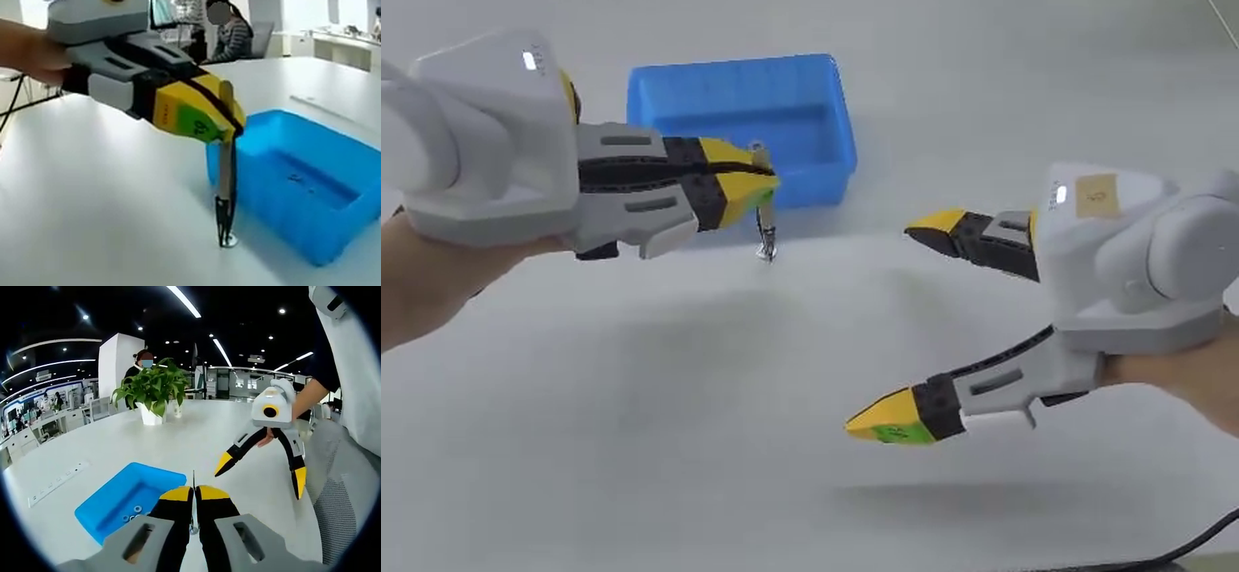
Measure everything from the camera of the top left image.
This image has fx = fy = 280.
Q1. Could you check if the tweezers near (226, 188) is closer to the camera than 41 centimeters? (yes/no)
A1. Yes.

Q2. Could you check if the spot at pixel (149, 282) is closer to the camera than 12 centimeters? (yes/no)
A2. No.

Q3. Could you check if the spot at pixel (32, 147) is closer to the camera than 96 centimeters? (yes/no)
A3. Yes.

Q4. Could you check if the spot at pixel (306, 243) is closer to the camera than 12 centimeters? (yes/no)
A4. No.

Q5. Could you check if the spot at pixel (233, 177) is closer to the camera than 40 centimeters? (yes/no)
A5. Yes.

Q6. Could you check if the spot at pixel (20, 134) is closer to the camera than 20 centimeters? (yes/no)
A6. No.

